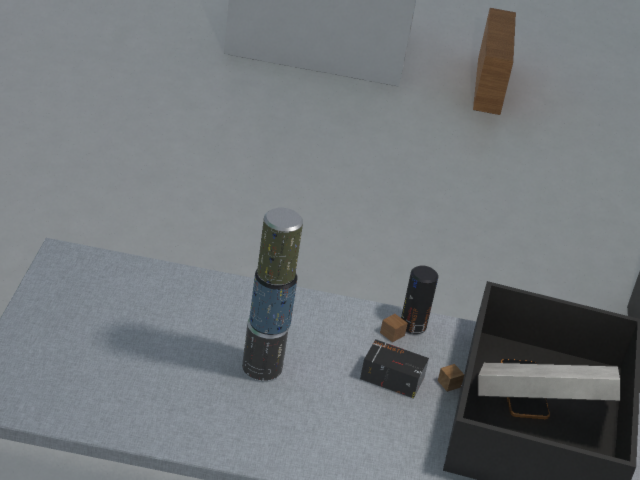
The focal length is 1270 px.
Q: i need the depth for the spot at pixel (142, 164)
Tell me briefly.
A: Estimated at 4.34m.
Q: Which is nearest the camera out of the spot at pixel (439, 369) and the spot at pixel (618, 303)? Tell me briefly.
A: The spot at pixel (439, 369).
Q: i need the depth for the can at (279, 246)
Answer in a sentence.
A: That's 2.11m.
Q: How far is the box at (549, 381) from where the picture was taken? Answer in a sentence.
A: I'd estimate 2.20m.
